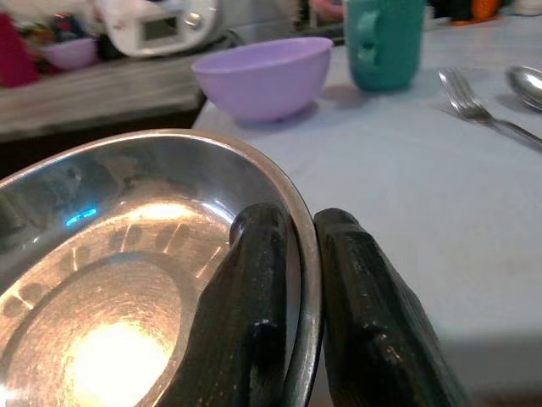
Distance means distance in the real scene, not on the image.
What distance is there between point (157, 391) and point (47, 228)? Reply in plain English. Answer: They're about 108 millimeters apart.
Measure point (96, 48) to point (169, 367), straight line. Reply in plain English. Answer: About 1069 millimeters, straight-line.
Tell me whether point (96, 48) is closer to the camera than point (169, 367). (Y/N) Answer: N.
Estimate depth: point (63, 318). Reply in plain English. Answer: 132 millimeters.
